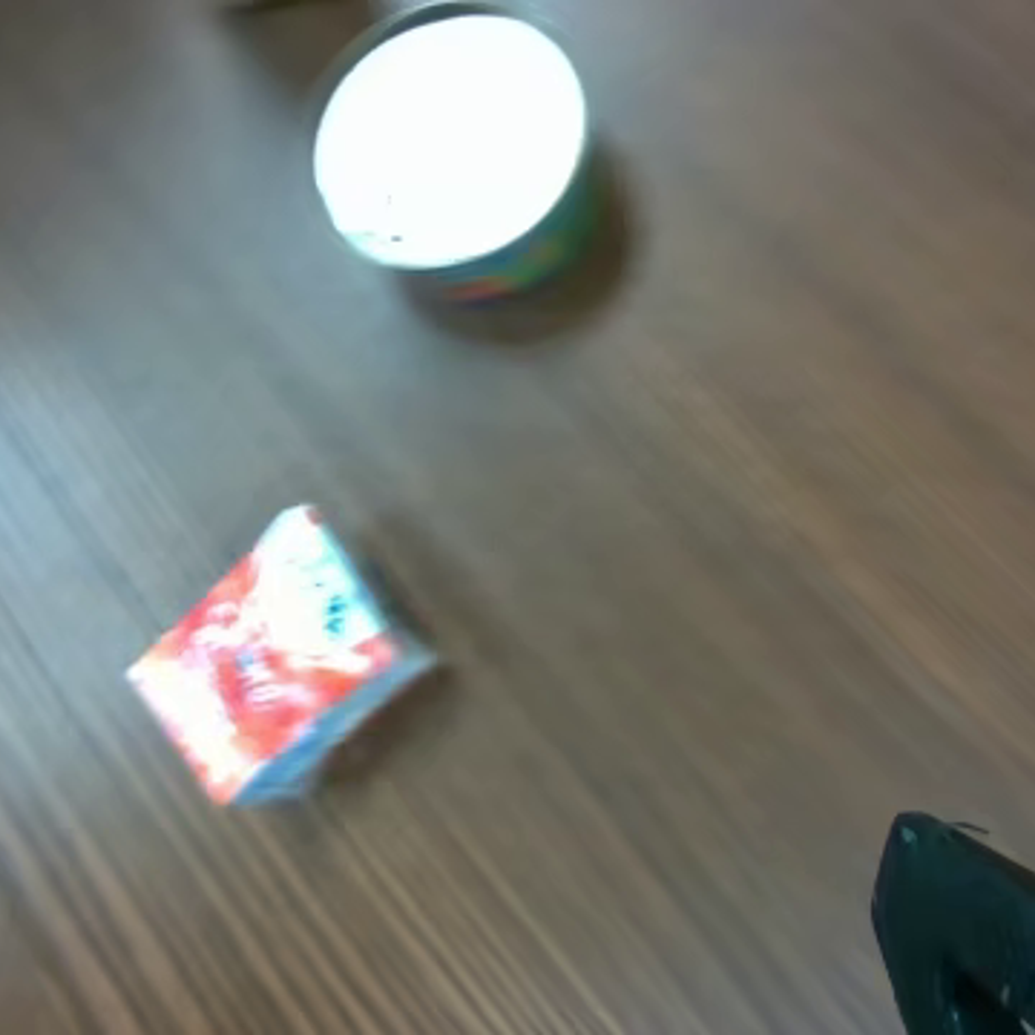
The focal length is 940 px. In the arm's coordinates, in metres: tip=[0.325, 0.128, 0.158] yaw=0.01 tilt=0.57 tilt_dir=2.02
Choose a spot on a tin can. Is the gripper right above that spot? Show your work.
Tin can: at (452, 130)
Spot straight below the gripper: (592, 689)
Gap right in the picture ≈ -0.031 m
Gap up in the picture ≈ 0.150 m
Picture right, in the arm's axes = (cos(yaw), sin(yaw)) = (cos(0.01), sin(0.01)) = (1.000, 0.010)
Picture up, in the arm's axes = (-sin(yaw), cos(yaw)) = (-0.010, 1.000)
Move = gap right · picture right + gap up · picture up = -0.031 · (1.000, 0.010) + 0.150 · (-0.010, 1.000) = (-0.033, 0.150) m
Target = tip + move = (0.325, 0.128) + (-0.033, 0.150) = (0.292, 0.278) m
Distance to move = √((-0.033)² + 0.150²) = 0.154 m
Lined up (within 0.02 m)? 0.154 ≥ 0.02, so no
